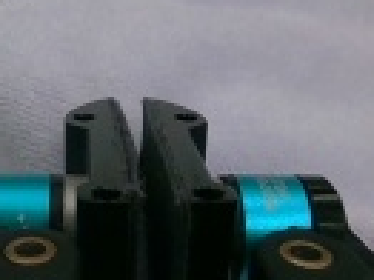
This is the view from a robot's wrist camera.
How far from the camera would you say the spot at (18, 92) is? Use centimeters.
12.8
i need the depth for the spot at (295, 227)
Use centimeters.
8.6
Are the camera and the spot at (146, 152) separated by more than 5.7cm? (yes/no)
yes
Estimate how far from the lens the spot at (178, 204) is. Use centimeters.
8.3
